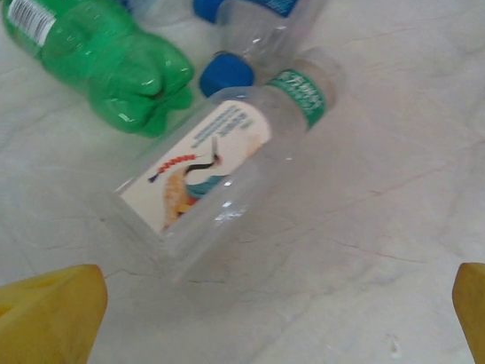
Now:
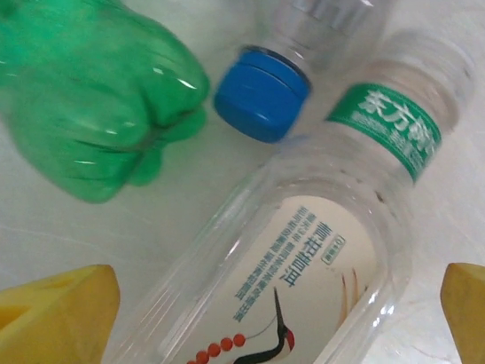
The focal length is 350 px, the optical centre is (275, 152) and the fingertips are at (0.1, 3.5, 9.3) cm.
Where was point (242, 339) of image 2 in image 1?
[193, 157]
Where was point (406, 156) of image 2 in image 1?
[297, 98]
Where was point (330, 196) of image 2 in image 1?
[248, 102]
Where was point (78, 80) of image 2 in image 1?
[123, 62]
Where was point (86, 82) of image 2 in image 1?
[127, 63]
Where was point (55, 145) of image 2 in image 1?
[111, 95]
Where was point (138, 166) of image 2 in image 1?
[154, 116]
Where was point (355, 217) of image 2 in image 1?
[261, 113]
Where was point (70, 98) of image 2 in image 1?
[119, 70]
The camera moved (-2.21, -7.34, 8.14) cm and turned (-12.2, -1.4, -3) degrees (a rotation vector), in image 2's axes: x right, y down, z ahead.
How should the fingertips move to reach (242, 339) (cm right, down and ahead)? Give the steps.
In image 1: (193, 157)
Lens distortion: small
With the camera's turn undone = (193, 157) rotated by (12.2, 1.4, 3) degrees = (202, 78)
Shift in y = 78 - 339 = -261 px
Pixels from centre = 78 - 152 = -74 px
Depth = (focal length × move down - pixels from centre × move ahead) / shift = (350 × (-7.34) - (-74) × 8.14) / (-261) = (-2569 - (-602.36)) / (-261) = -1966.64 / (-261) = 7.5 cm
Right of the camera = (x - centre x) × depth / focal length = (242 - 275) × 7.5 / 350 = -0.7 cm
Down from the camera = (y - centre y) × depth / focal length = (339 - 152) × 7.5 / 350 = 4.0 cm
From the fingertips = (right, down, depth) - fingertips = (-0.7, 4.0, 7.5) - (0.1, 3.5, 9.3) = (-0.8, 0.5, -1.8) cm
Is that point where the fingertips would close? yes
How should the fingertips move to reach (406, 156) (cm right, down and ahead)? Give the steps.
In image 1: (297, 98)
Lens distortion: small
With the camera's turn undone = (297, 98) rotated by (12.2, 1.4, 3) degrees = (312, 19)
Shift in y = 19 - 156 = -137 px
Pixels from centre = 19 - 152 = -133 px
Depth = (focal length × move down - pixels from centre × move ahead) / shift = (350 × (-7.34) - (-133) × 8.14) / (-137) = (-2569 - (-1082.62)) / (-137) = -1486.38 / (-137) = 10.8 cm
Right of the camera = (x - centre x) × depth / focal length = (406 - 275) × 10.8 / 350 = 4.0 cm
Down from the camera = (y - centre y) × depth / focal length = (156 - 152) × 10.8 / 350 = 0.1 cm
From the fingertips = (right, down, depth) - fingertips = (4.0, 0.1, 10.8) - (0.1, 3.5, 9.3) = (3.9, -3.4, 1.5) cm
Is that point where the fingertips would close? no
